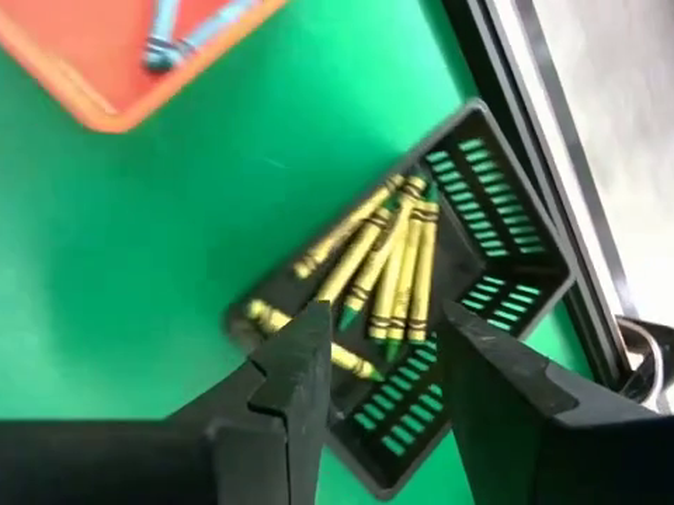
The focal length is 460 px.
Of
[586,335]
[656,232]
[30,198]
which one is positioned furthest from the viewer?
[656,232]

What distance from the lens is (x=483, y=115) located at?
21.1cm

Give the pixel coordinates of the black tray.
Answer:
[462, 258]

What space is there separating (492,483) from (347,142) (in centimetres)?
19.5

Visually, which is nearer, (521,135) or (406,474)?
(406,474)

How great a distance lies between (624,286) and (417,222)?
1.702 meters

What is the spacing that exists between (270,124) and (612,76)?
5.874ft

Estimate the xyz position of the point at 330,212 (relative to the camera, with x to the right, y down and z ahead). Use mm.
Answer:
(-3, -21, 241)

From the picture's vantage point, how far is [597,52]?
1.548m

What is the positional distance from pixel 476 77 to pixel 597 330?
189mm

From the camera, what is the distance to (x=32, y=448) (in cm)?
3.4

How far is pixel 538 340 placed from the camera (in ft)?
0.999

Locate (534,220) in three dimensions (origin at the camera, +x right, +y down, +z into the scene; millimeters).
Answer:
(102, -16, 233)

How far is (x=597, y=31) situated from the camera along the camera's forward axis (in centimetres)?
154.5

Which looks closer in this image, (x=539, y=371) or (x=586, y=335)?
(x=539, y=371)

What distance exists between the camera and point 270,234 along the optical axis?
0.748 feet

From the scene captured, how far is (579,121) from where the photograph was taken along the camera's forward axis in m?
1.515

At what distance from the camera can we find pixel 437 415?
0.213 meters
